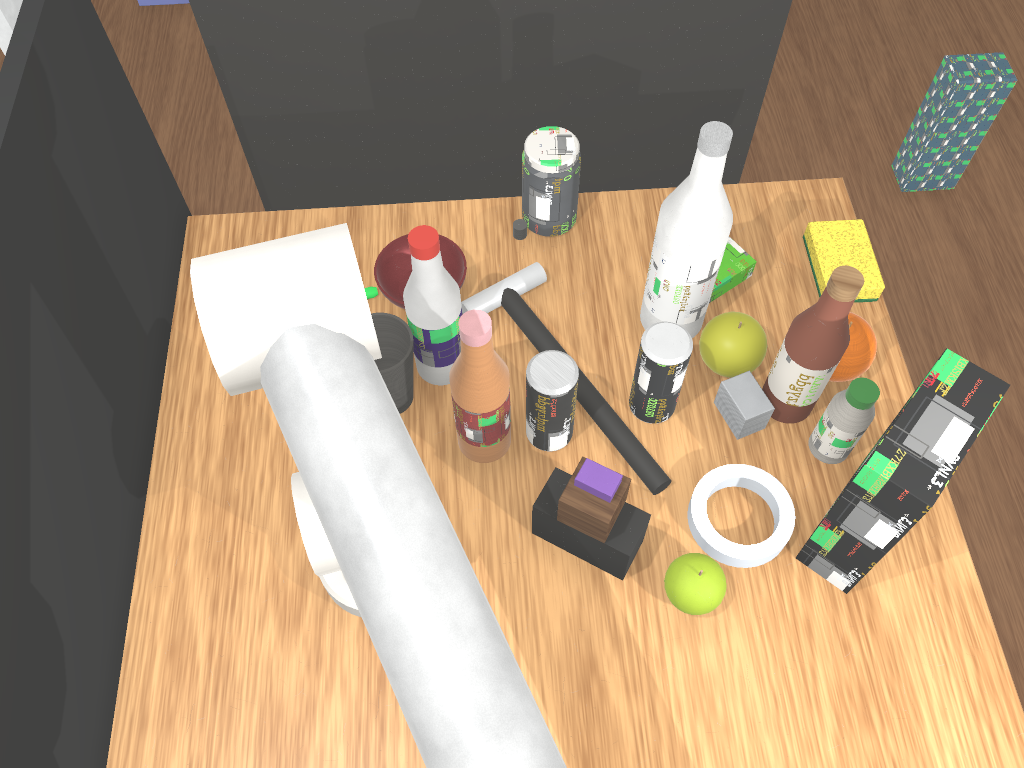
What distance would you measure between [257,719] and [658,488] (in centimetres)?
46.3

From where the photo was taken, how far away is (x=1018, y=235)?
2.374m

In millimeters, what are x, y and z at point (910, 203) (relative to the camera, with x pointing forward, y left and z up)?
(2434, -1064, 482)

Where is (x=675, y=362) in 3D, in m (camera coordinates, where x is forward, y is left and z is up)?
(0.920, -0.165, 0.022)

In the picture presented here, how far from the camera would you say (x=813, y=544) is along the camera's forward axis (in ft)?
2.970

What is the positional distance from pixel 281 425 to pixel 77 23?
564mm

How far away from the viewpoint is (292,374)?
1.878 ft

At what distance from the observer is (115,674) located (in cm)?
88.8

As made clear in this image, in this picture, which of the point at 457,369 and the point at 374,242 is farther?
the point at 374,242

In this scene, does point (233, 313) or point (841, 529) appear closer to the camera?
point (233, 313)

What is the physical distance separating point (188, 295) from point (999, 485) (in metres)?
1.757

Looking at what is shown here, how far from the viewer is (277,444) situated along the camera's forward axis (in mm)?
1026

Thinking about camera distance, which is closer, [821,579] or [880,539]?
[880,539]

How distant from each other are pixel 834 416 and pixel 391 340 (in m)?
0.478

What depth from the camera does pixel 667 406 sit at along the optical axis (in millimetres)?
999

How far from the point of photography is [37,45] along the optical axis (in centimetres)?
81.0

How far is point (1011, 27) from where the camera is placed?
278.6 centimetres
